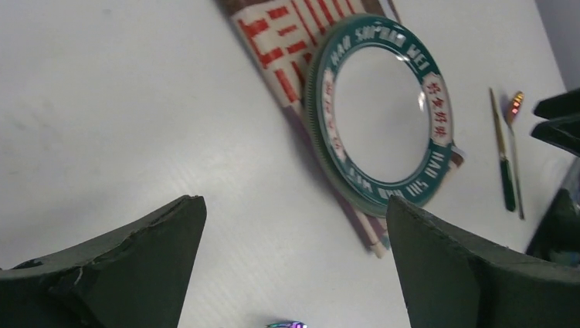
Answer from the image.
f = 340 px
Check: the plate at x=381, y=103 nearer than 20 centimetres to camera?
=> Nope
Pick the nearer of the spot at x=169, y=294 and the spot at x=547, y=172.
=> The spot at x=169, y=294
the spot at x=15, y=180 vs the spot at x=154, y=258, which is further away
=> The spot at x=15, y=180
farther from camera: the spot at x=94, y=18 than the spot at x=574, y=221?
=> Nope
